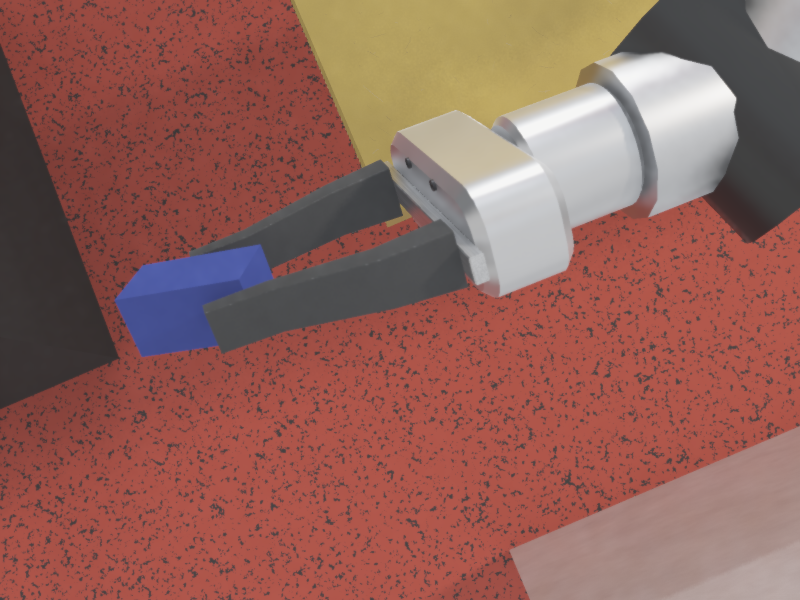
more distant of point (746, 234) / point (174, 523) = point (174, 523)
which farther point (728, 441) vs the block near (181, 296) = point (728, 441)
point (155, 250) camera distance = 136 cm
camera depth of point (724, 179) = 41 cm
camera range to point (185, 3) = 141 cm
